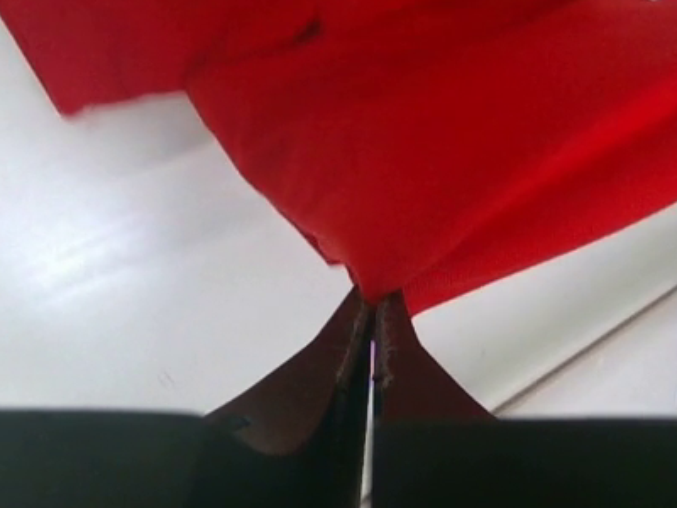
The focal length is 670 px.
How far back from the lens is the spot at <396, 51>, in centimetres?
26.6
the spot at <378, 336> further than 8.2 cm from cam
yes
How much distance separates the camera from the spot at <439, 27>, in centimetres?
27.6
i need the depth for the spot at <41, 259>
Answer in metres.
0.268
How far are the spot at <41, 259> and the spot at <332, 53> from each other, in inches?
5.5
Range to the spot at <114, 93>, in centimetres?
25.0
